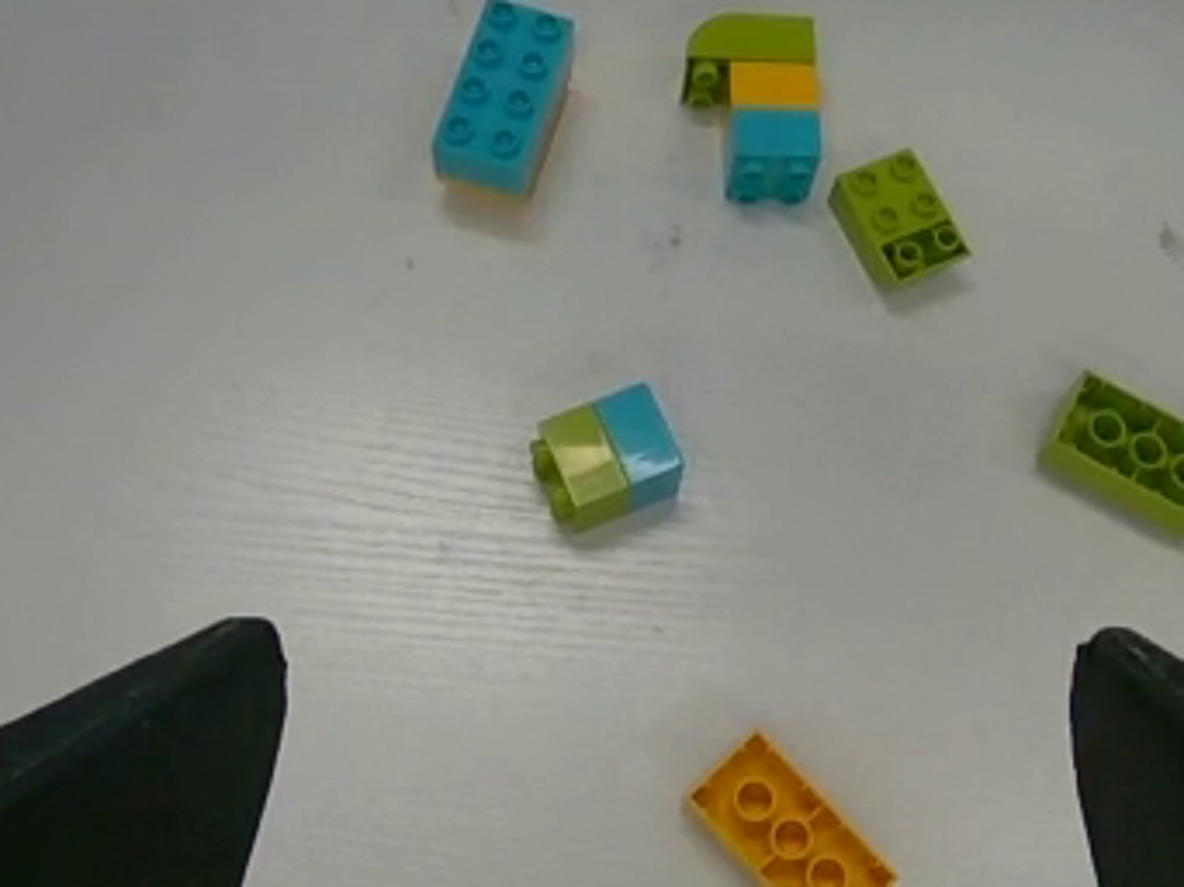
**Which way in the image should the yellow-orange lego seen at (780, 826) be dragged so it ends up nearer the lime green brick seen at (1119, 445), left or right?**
right

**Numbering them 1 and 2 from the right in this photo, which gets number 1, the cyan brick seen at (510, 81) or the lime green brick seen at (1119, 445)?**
the lime green brick

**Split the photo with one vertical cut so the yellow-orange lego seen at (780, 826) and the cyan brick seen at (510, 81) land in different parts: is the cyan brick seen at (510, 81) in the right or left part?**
left

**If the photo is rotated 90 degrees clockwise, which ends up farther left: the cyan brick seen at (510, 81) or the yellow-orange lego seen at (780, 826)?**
the yellow-orange lego

